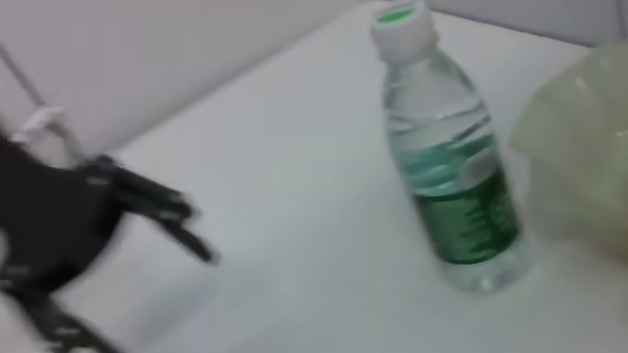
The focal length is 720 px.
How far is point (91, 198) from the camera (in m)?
0.38
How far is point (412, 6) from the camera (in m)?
0.36
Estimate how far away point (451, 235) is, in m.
0.42
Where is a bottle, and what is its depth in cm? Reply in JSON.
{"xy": [440, 138], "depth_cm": 38.7}
